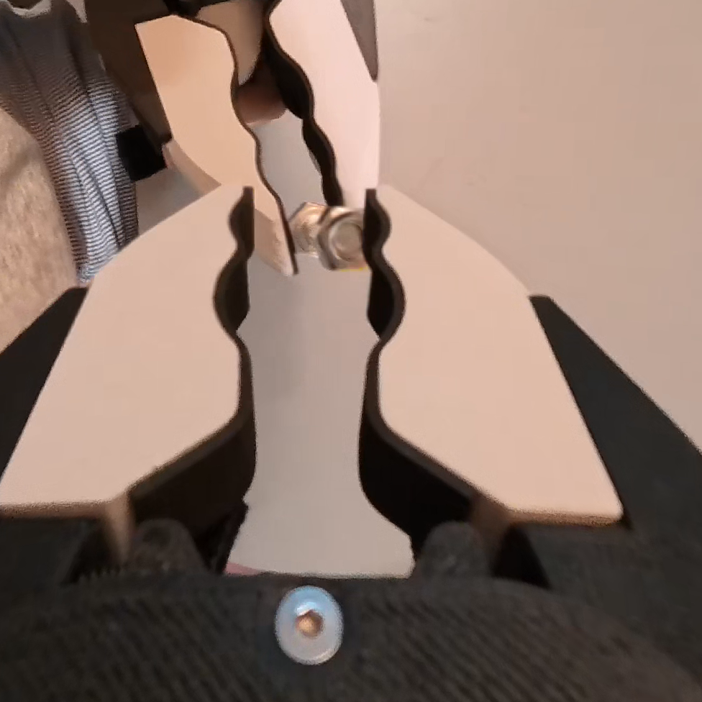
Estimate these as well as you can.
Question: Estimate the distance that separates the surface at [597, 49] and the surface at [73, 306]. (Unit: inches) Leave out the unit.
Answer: 13.8

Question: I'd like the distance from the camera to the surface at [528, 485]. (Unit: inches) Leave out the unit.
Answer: 2.9

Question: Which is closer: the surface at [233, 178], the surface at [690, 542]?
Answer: surface at [690, 542]

